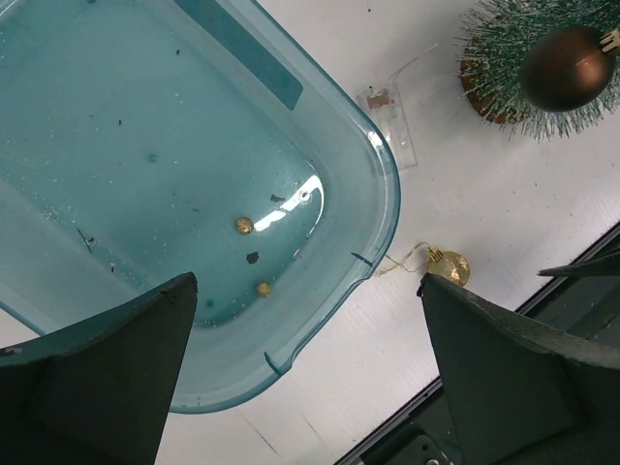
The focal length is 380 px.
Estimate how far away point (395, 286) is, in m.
0.366
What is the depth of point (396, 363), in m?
0.372
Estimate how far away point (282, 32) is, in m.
0.250
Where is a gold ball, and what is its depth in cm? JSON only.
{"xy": [244, 223], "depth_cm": 33.1}
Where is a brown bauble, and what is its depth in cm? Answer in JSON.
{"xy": [567, 70], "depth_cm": 20.8}
